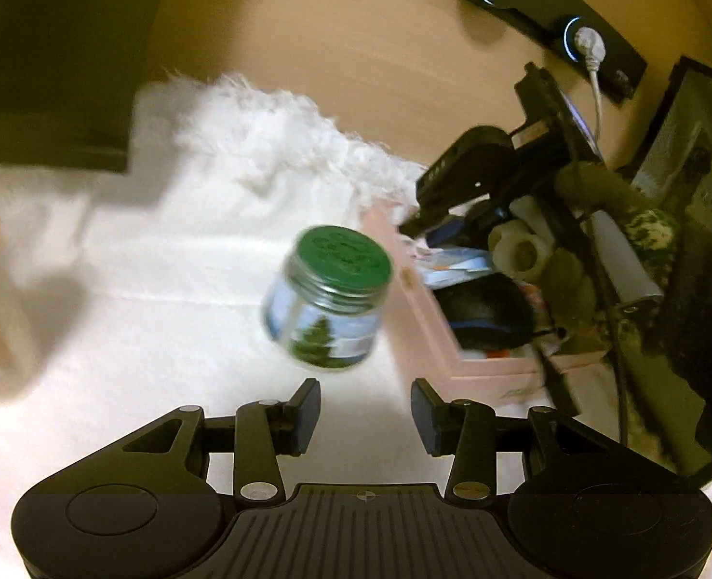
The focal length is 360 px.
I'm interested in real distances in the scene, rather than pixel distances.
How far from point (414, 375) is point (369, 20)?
0.342 m

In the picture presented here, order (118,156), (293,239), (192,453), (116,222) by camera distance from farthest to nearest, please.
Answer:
(293,239), (116,222), (118,156), (192,453)

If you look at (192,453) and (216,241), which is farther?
(216,241)

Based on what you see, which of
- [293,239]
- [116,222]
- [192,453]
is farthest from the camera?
[293,239]

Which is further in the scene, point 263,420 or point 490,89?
point 490,89

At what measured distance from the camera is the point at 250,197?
31.2 cm

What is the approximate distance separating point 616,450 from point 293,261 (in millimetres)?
195

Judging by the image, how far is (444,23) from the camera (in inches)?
11.98

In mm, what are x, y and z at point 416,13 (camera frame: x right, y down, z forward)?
(62, -292, 295)

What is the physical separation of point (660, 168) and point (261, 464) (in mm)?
572

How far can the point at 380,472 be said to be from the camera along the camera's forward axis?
0.671ft

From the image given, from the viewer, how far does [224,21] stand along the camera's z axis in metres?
0.265

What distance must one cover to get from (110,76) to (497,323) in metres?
0.329

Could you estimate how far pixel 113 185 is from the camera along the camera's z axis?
26.0 cm

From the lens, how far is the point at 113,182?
259mm

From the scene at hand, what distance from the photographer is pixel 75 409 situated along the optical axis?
162 mm

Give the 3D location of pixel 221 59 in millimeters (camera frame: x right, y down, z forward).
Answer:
(-133, -228, 285)

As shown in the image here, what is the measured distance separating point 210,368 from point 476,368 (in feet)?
0.582

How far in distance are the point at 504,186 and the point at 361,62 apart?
209 mm

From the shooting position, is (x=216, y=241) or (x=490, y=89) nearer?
(x=216, y=241)

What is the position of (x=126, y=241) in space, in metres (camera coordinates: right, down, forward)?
(-0.205, -0.045, 0.273)

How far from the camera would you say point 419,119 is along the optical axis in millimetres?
374

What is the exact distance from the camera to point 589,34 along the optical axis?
0.863ft
